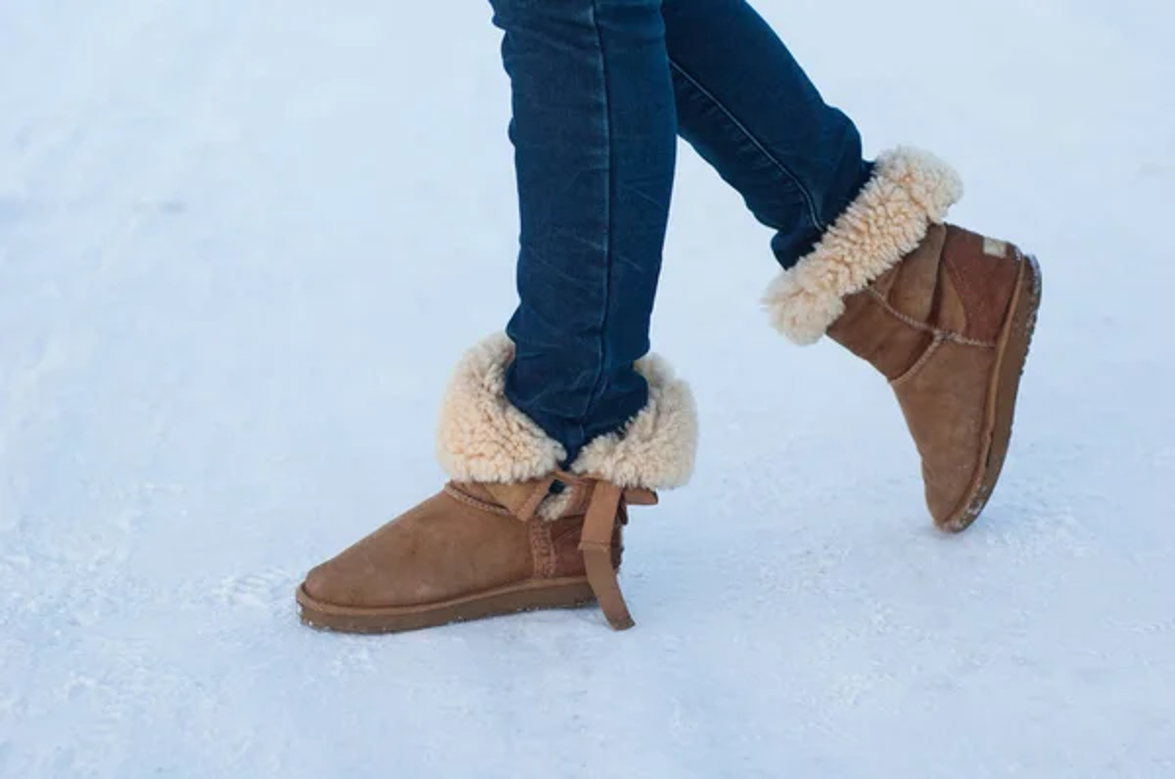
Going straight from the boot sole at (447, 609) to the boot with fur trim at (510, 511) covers 0.09 metres.
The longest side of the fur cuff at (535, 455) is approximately 0.20 metres.
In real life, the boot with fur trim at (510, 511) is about 0.35 metres long.
